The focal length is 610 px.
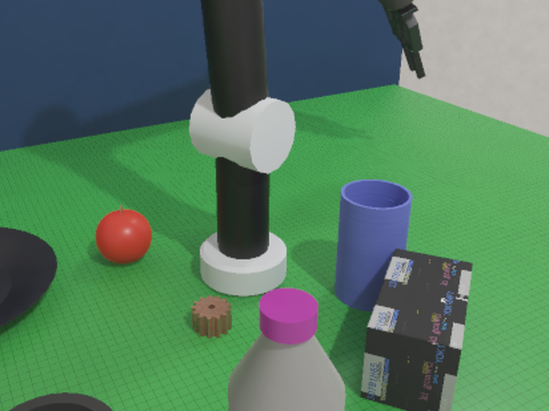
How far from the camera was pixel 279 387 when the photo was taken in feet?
1.019

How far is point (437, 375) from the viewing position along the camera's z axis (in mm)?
470

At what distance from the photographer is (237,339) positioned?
565mm

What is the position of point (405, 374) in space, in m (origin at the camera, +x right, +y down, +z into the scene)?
(0.100, 0.129, 0.480)

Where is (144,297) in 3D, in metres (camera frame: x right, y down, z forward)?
(-0.134, 0.095, 0.619)

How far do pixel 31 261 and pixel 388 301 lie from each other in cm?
38.8

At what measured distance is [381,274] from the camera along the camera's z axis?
59.1cm

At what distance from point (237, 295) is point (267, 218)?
0.277 feet

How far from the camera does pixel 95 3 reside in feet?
3.141

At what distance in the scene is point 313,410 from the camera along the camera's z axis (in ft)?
1.027

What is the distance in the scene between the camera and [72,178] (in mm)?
879

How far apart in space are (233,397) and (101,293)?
0.337 meters

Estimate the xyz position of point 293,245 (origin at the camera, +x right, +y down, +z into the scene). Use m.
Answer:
(0.022, 0.047, 0.720)

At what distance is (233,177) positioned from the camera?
22.95 inches

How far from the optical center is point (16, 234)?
689mm
